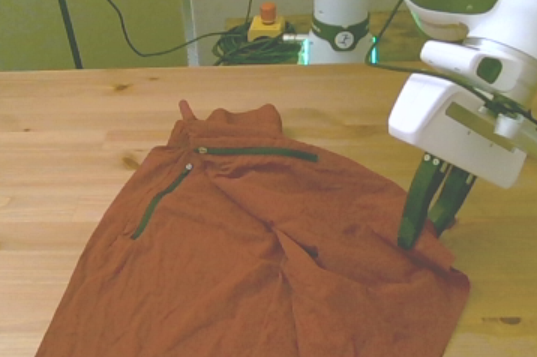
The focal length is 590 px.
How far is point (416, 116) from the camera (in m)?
0.541
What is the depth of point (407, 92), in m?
0.559
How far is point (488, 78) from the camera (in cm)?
54.9
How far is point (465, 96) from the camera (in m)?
0.557
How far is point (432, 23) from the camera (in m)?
0.631
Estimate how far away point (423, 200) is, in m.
0.588
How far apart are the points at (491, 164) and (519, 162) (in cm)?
5.1
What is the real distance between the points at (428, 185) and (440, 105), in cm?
9.0
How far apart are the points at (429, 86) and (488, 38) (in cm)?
8.8
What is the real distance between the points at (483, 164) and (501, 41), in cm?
13.0
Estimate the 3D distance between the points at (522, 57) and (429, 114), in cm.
11.3
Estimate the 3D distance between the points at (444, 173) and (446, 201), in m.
0.043
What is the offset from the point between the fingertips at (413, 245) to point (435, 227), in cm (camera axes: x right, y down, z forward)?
2.4, -1.8, 0.2
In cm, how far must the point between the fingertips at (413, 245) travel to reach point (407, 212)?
4.0
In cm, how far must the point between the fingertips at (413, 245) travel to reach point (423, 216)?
4.1
